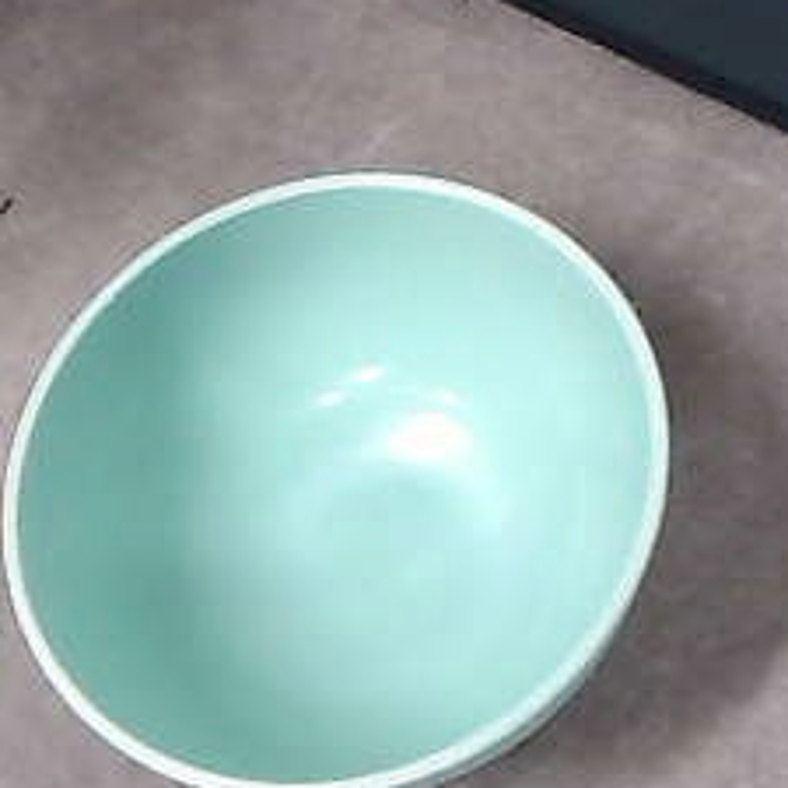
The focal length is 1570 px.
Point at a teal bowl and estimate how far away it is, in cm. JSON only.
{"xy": [330, 513], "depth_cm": 33.3}
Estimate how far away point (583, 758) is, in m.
0.300
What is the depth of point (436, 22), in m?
0.371
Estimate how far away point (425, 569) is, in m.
0.322
